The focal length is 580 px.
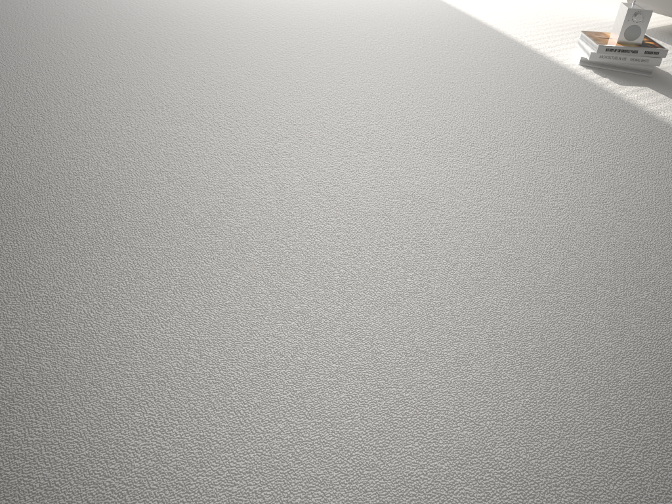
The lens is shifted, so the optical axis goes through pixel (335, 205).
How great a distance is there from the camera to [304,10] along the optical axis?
2654 millimetres

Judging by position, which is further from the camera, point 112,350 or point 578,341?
point 578,341

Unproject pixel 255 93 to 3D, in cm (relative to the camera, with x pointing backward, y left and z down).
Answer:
(-180, 25, -35)

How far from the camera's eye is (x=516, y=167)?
150 cm

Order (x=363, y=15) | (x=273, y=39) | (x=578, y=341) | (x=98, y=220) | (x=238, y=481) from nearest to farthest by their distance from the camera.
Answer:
(x=238, y=481), (x=578, y=341), (x=98, y=220), (x=273, y=39), (x=363, y=15)

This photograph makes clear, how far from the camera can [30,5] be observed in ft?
8.01

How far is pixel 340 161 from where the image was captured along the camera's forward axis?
146 centimetres

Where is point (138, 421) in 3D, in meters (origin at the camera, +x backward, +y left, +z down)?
(-0.80, 0.27, 0.30)

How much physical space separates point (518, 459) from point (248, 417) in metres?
0.38

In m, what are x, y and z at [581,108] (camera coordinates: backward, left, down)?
(-1.87, -0.79, -0.31)

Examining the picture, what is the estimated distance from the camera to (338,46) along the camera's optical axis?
225cm

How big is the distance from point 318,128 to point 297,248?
22.0 inches

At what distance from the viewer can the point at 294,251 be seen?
1139 mm

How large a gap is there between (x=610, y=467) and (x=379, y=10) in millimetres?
2352

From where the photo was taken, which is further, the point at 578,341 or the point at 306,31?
the point at 306,31

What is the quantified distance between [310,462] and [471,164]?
941 millimetres

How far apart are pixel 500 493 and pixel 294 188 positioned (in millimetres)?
787

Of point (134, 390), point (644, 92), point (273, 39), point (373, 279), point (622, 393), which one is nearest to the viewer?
point (134, 390)

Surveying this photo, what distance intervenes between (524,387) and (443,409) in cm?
14

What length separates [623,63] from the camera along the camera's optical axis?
2.19 metres

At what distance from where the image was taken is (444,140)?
1608 millimetres

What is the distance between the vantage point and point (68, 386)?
33.0 inches

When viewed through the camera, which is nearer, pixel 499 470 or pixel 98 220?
pixel 499 470
